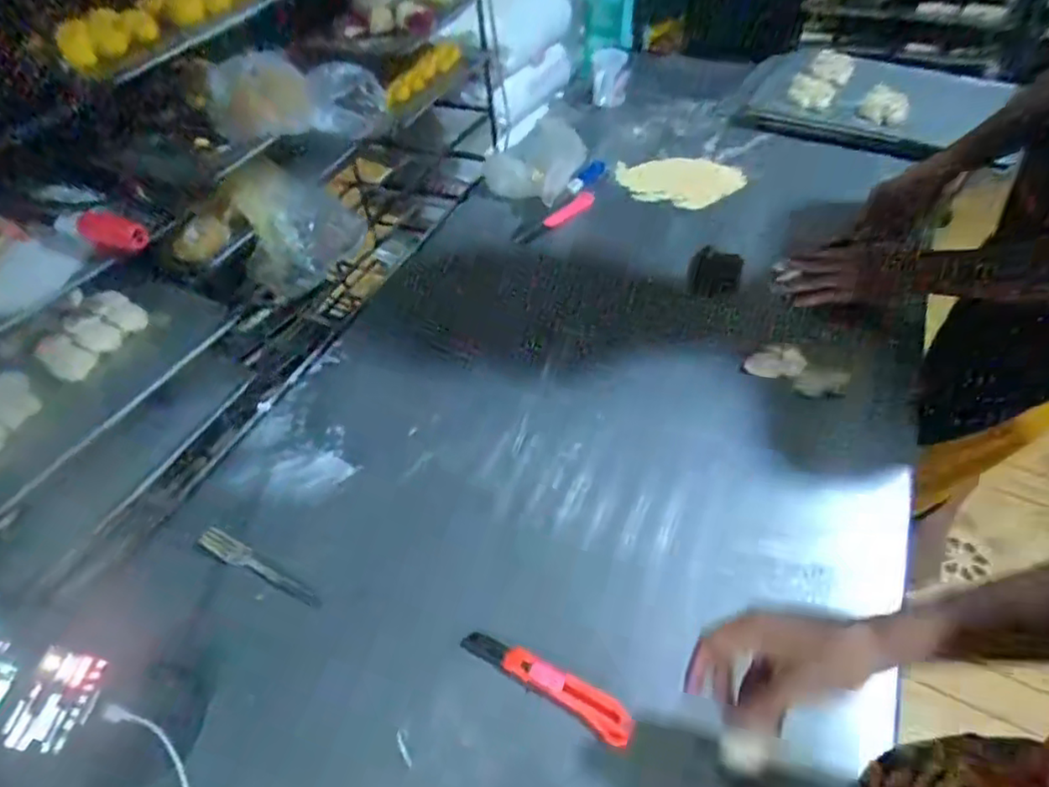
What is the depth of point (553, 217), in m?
1.131
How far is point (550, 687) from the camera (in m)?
0.595
